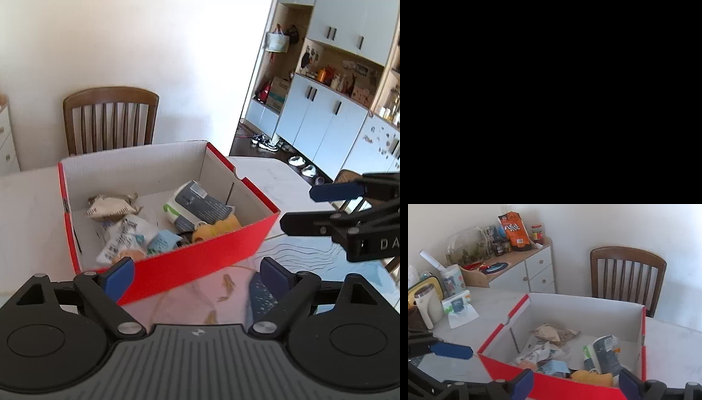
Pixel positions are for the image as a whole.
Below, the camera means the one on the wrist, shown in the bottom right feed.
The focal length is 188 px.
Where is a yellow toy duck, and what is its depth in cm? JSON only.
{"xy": [591, 378], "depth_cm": 28.8}
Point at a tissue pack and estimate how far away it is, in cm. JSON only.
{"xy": [455, 305], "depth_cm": 54.6}
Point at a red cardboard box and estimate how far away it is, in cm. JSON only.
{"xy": [576, 393], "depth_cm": 26.9}
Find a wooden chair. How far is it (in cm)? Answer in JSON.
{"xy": [626, 275], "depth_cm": 109.7}
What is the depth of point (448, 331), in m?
0.515
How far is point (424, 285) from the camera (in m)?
0.518
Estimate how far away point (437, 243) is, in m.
0.677
